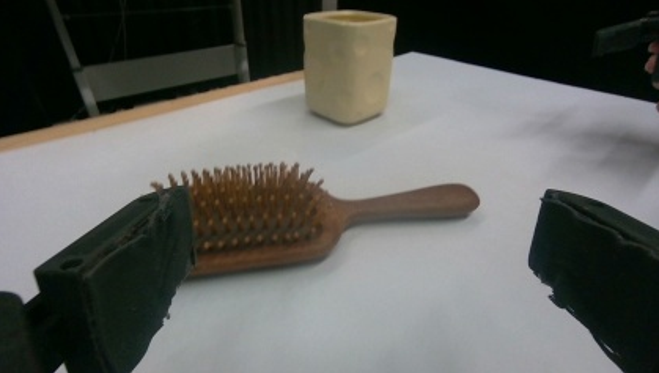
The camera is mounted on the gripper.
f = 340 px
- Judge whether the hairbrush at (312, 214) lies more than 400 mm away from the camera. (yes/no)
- No.
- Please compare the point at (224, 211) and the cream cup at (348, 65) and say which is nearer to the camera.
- The point at (224, 211).
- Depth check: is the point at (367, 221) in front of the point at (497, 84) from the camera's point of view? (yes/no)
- Yes.
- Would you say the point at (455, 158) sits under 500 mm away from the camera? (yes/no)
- Yes.
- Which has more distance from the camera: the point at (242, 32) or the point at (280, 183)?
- The point at (242, 32).
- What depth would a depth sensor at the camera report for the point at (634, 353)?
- 63 mm.
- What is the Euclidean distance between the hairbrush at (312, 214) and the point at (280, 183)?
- 29 mm.
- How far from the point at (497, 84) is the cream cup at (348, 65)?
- 319 mm.
